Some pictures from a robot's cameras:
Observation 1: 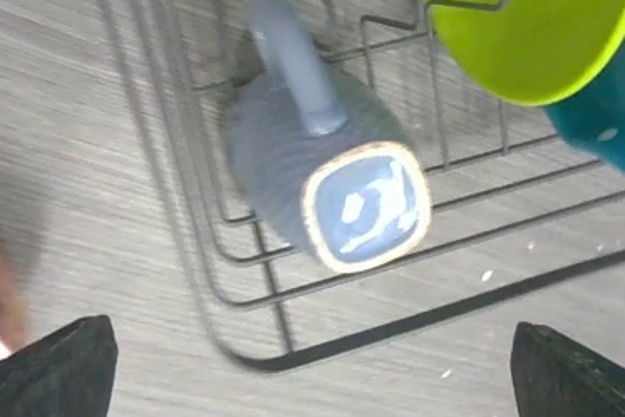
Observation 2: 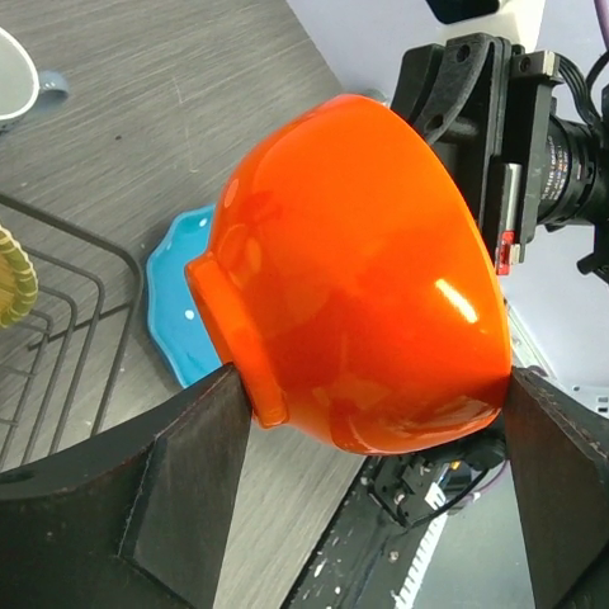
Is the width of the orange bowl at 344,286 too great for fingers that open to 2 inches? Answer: Yes.
